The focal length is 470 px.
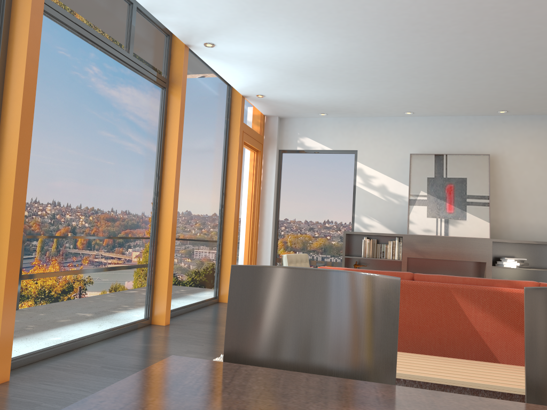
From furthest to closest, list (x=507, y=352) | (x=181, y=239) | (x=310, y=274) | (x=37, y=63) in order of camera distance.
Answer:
(x=181, y=239) > (x=37, y=63) > (x=507, y=352) > (x=310, y=274)

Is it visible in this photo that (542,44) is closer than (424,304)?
No

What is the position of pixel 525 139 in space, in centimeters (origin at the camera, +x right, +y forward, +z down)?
(396, 745, -97)

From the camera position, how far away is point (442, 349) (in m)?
3.11

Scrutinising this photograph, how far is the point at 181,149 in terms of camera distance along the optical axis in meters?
5.39

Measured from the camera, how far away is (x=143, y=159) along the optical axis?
498 centimetres

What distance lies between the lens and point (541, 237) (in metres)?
7.28

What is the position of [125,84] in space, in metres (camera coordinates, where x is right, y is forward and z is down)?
(-1.44, 4.62, -1.13)

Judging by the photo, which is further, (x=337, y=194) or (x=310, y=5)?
(x=337, y=194)

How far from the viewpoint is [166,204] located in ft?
17.3

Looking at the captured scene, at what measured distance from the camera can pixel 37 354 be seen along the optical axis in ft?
11.7

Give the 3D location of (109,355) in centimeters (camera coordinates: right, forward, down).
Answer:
(-134, 386, 126)

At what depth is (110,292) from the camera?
177 inches

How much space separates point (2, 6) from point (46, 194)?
1341 mm

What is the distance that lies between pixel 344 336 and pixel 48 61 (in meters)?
3.32

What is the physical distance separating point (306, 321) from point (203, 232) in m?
5.24

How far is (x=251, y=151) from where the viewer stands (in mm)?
8128

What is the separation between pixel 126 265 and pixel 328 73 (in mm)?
3421

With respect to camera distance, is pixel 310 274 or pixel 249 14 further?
pixel 249 14

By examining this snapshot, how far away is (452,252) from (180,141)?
14.0 feet

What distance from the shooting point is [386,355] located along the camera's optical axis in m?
1.24

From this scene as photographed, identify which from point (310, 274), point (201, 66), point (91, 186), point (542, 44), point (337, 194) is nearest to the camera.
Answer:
point (310, 274)

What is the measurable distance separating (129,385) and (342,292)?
631 mm
